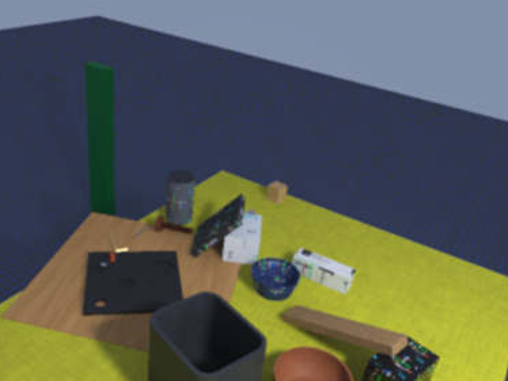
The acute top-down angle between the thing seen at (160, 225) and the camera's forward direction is 82°.
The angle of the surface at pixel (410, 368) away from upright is 90°.
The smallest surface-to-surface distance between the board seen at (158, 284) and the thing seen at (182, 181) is 0.120 m.
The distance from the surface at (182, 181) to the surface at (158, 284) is 0.271 m.
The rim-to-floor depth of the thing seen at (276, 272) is 0.037 m.
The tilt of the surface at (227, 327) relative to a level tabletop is 90°.
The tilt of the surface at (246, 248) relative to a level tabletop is 90°.
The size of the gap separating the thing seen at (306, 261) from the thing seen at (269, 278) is 0.029 m.
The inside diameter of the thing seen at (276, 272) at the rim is 0.099 m.
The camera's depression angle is 28°.
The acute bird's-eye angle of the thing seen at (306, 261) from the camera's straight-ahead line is 65°.
